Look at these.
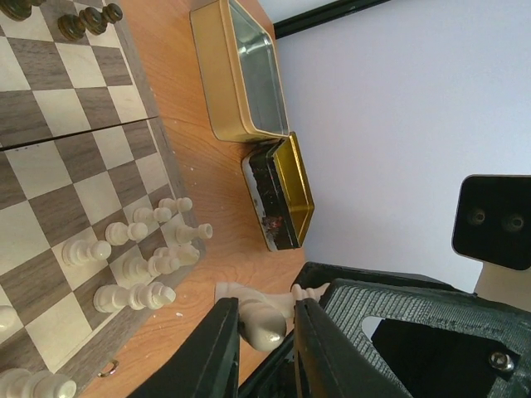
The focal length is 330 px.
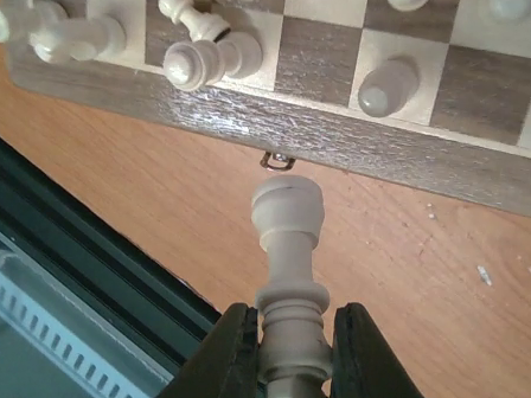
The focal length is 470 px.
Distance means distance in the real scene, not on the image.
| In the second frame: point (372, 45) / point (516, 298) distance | 5 inches. |
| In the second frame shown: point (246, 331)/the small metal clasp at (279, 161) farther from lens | The small metal clasp at (279, 161). |
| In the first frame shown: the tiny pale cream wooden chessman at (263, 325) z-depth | 3 inches. |
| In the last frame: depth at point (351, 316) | 3 inches. |
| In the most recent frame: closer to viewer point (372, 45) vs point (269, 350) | Point (269, 350). |
